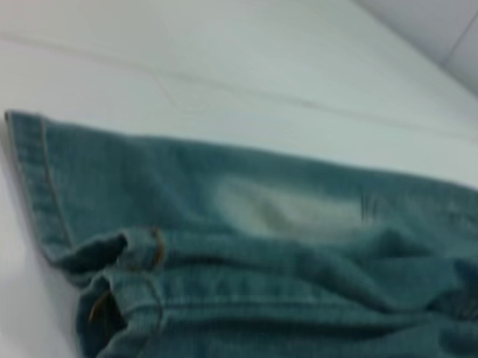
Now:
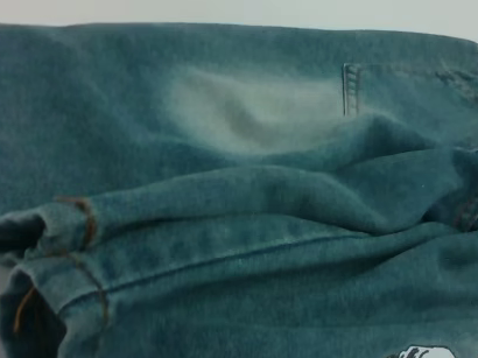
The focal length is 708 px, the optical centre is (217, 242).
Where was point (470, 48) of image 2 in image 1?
[475, 196]
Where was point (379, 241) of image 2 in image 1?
[388, 317]
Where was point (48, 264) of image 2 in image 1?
[123, 275]
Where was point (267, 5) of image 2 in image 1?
[301, 144]
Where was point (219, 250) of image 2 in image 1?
[254, 295]
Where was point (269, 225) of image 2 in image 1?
[295, 285]
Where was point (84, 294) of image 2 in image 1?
[146, 304]
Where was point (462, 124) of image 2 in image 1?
[465, 248]
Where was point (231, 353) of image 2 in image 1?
out of view
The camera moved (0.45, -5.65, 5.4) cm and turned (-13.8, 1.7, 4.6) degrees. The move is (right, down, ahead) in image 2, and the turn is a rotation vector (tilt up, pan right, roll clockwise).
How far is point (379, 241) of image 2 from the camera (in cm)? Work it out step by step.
In image 1: (388, 317)
Lens distortion: small
Corrected for the turn = (388, 317) rotated by (13.8, -1.7, -4.6) degrees = (365, 133)
Parallax in y = 133 - 241 = -108 px
Pixels from centre = 133 - 242 = -109 px
Depth = (focal length * move down - pixels from centre * move ahead) / parallax = (708 * (-5.65) - (-109) * 5.4) / (-108) = (-4000.2 - (-588.6)) / (-108) = -3411.6 / (-108) = 31.6 cm
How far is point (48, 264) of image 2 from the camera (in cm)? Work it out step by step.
In image 1: (123, 275)
Lens distortion: small
Corrected for the turn = (123, 275) rotated by (13.8, -1.7, -4.6) degrees = (96, 111)
Parallax in y = 111 - 264 = -153 px
Pixels from centre = 111 - 242 = -131 px
Depth = (focal length * move down - pixels from centre * move ahead) / parallax = (708 * (-5.65) - (-131) * 5.4) / (-153) = (-4000.2 - (-707.4)) / (-153) = -3292.8 / (-153) = 21.5 cm
